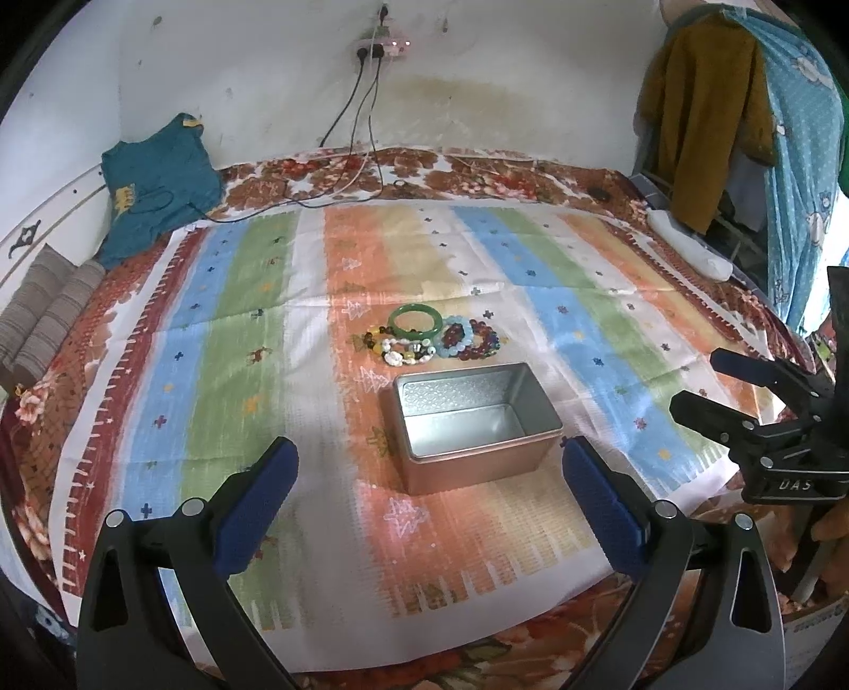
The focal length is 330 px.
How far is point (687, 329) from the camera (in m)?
0.546
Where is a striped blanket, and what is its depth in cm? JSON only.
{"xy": [234, 348], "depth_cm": 38.1}
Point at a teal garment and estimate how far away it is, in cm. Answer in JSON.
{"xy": [178, 183], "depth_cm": 63.5}
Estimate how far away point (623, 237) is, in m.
0.863
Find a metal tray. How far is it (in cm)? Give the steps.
Location: (467, 427)
Endpoints: (469, 368), (487, 480)
Apparent size = √((487 − 469)² + (480 − 368)²) = 113 px
Real size ≈ 11.1 cm
Distance from the camera = focal length × real size / apparent size = 330 × 11.1 / 113 = 32.4 cm
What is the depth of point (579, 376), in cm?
41.4
